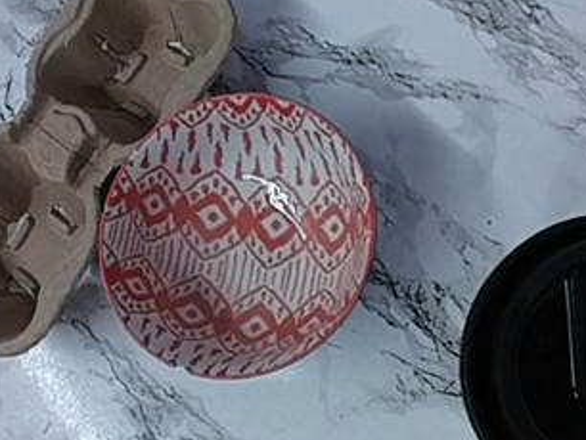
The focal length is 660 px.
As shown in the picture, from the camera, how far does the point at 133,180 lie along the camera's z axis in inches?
11.18

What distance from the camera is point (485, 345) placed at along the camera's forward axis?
0.584 feet

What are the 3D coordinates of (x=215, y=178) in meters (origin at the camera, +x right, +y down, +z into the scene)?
(-0.036, -0.019, 0.309)

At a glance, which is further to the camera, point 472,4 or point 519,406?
point 472,4

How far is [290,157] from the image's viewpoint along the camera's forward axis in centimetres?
29.9

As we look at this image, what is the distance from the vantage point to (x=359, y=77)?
32.8 cm

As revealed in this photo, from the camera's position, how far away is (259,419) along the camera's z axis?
29.7 cm

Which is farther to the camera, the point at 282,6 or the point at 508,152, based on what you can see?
the point at 282,6

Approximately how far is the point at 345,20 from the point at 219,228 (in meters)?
0.128

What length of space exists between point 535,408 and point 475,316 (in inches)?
1.26

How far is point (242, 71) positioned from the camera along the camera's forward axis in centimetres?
34.3

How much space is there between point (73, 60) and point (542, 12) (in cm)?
24.8

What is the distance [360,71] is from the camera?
0.328 meters

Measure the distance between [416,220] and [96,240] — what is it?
146mm

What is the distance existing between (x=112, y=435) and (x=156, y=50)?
0.668 ft

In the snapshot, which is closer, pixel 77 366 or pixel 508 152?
pixel 508 152

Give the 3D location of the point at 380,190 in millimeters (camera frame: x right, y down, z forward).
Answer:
(41, -14, 311)

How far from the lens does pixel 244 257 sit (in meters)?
0.308

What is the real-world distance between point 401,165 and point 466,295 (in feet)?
0.228

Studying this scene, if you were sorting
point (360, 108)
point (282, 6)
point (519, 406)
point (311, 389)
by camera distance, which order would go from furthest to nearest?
point (282, 6)
point (360, 108)
point (311, 389)
point (519, 406)

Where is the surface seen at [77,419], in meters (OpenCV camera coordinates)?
(-0.112, 0.101, 0.317)

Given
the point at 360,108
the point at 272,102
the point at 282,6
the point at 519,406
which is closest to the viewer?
the point at 519,406

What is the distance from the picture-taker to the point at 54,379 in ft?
1.066
